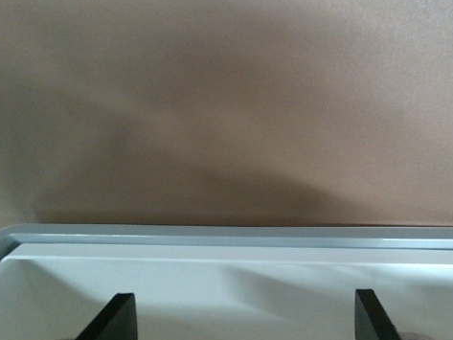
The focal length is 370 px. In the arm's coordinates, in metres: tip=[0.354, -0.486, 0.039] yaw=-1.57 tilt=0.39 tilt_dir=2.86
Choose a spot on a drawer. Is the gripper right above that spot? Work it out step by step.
Drawer: pixel (249, 237)
Going straight down, the gripper lands at: (252, 275)
Error right in the picture ≈ -0.004 m
Error up in the picture ≈ 0.010 m
Picture right, in the arm's axes = (cos(yaw), sin(yaw)) = (cos(-1.57), sin(-1.57)) = (0.001, -1.000)
Picture up, in the arm's axes = (-sin(yaw), cos(yaw)) = (1.000, 0.001)
Move = error right × picture right + error up × picture up = -0.004 × (0.001, -1.000) + 0.010 × (1.000, 0.001) = (0.010, 0.004) m
Goal = tip + move = (0.354, -0.486) + (0.010, 0.004) = (0.364, -0.482) m
Length of the move = √(0.010² + 0.004²) = 0.011 m
Lined up (within 0.02 m)? 0.011 < 0.02, so yes
